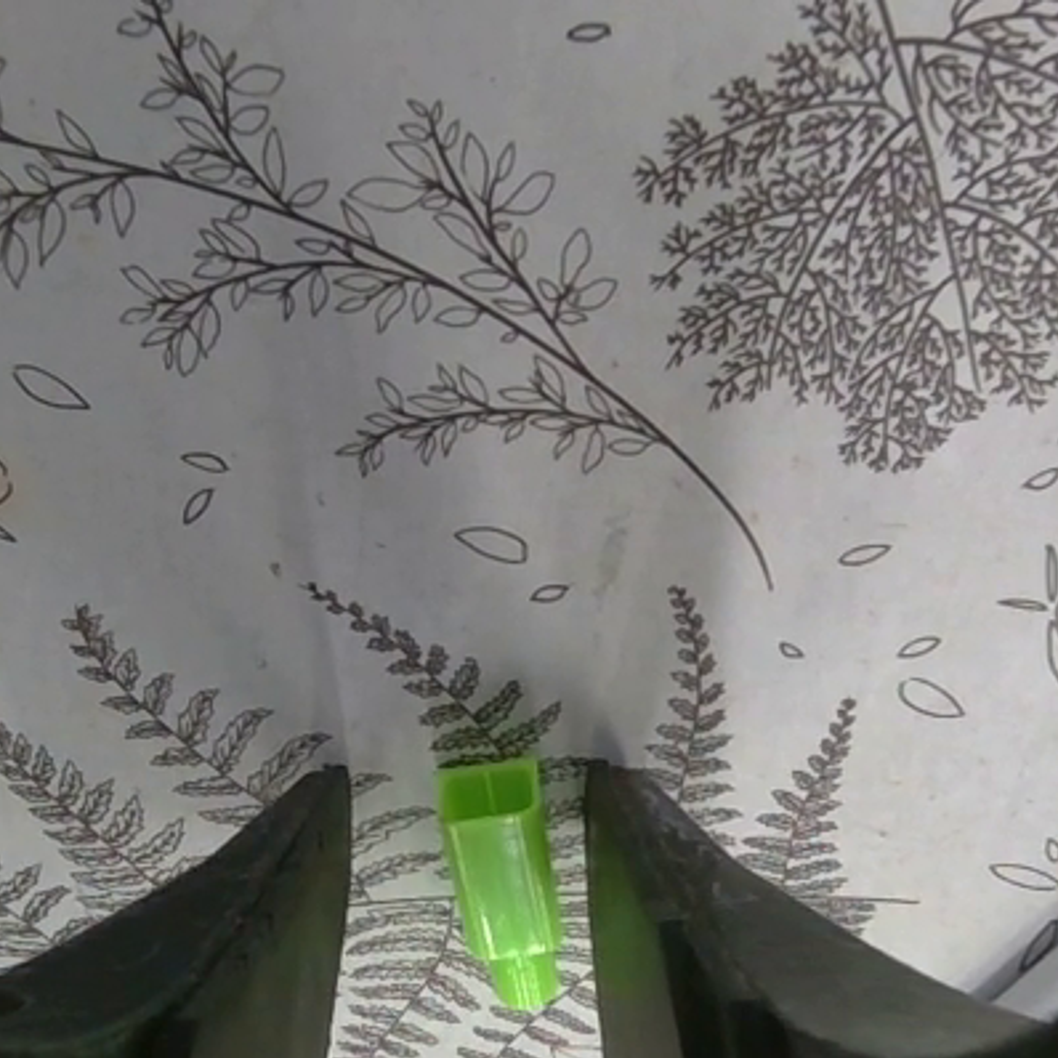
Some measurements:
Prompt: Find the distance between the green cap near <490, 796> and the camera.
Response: Roughly 144 mm.

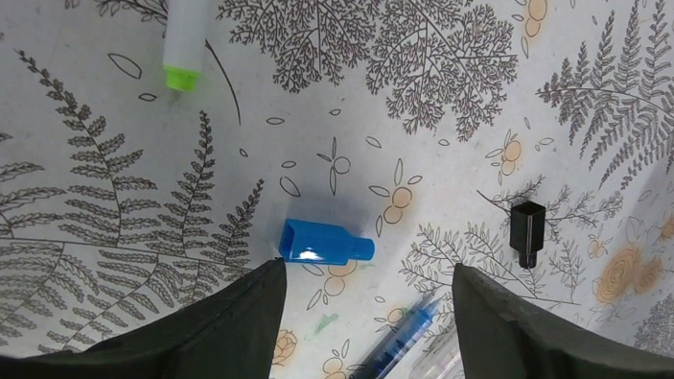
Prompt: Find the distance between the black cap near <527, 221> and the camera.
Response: Roughly 198 mm.

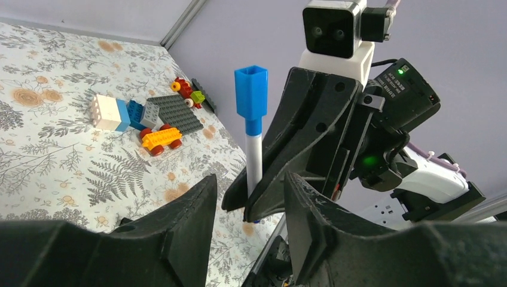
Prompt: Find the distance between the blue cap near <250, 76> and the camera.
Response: Roughly 119 mm.

